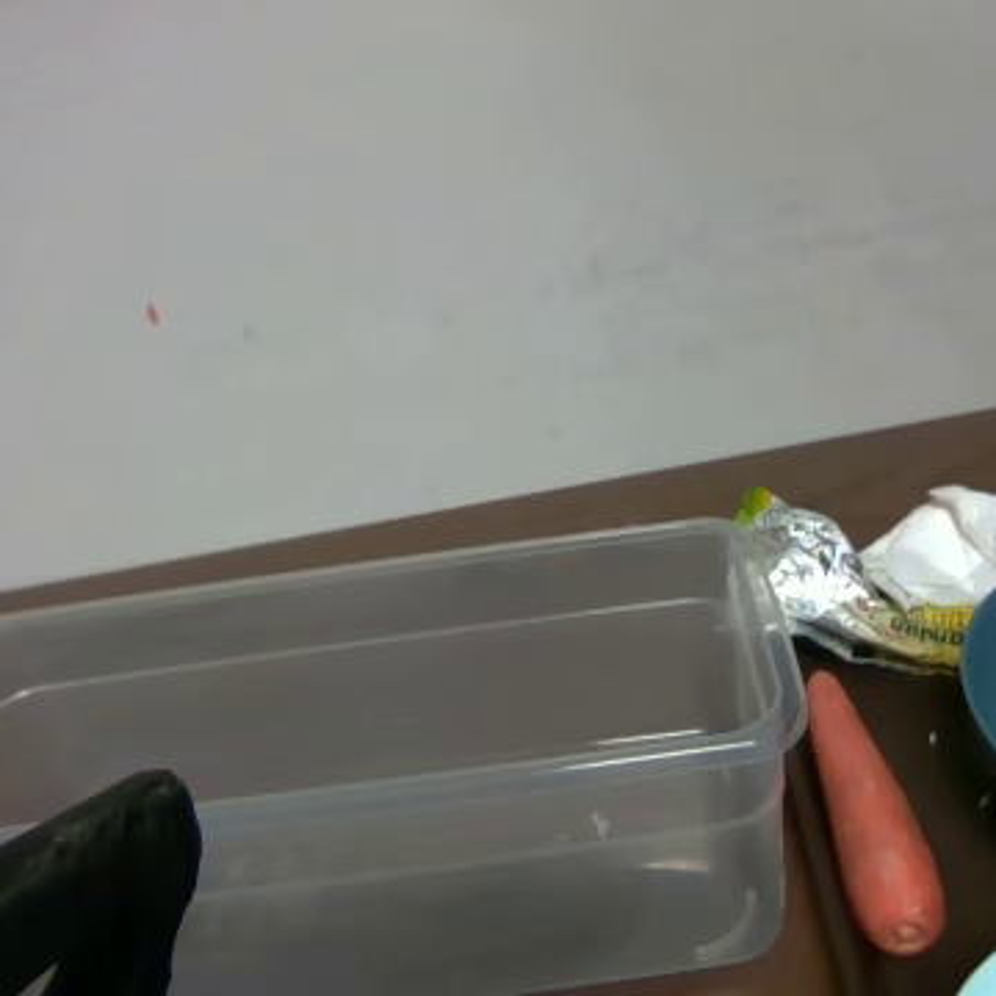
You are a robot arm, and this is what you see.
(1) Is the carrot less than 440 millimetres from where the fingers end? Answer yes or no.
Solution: Yes
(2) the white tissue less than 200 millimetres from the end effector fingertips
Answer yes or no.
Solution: No
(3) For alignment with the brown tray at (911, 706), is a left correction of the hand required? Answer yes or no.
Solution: No
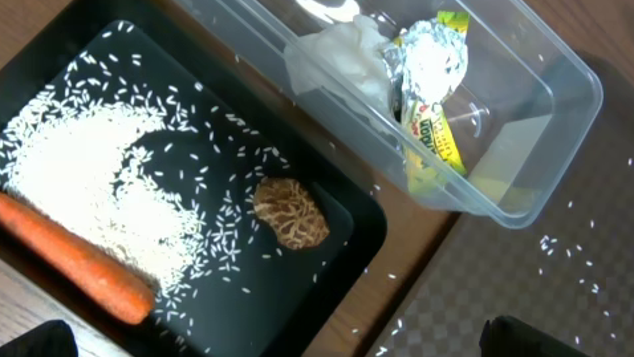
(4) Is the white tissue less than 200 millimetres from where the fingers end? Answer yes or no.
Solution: No
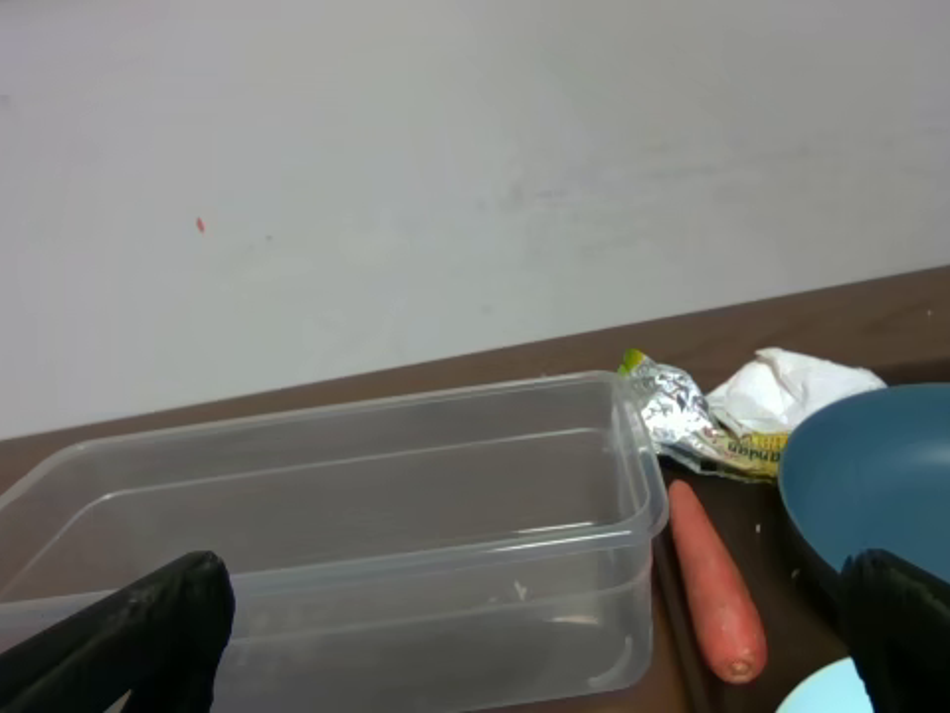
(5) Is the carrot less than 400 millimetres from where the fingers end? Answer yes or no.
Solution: Yes
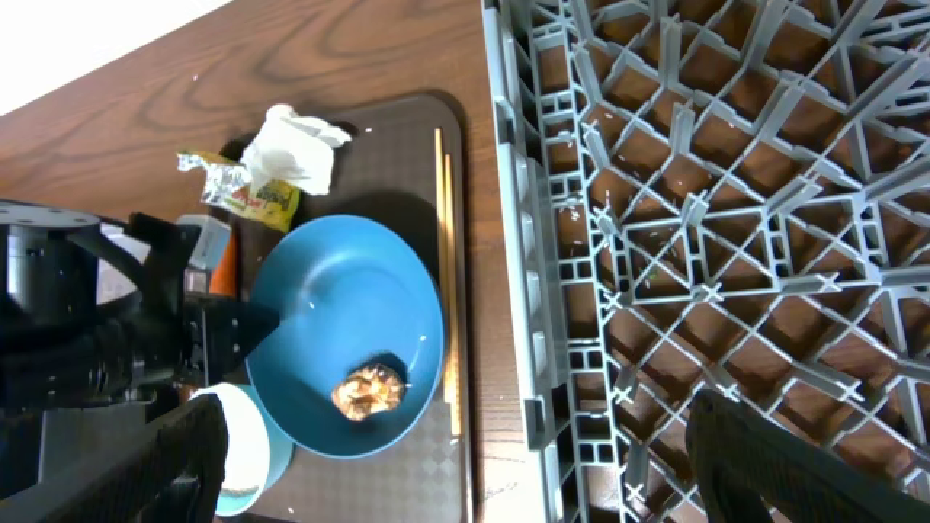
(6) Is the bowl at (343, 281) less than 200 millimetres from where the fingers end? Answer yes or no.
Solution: No
